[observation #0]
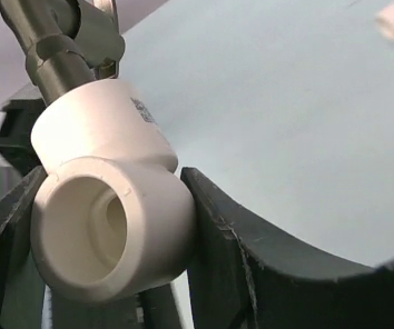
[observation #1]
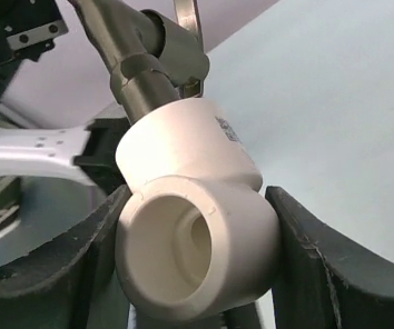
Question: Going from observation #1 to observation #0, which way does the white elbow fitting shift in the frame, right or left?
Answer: Left.

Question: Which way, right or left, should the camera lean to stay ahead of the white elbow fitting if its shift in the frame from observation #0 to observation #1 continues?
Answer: Right.

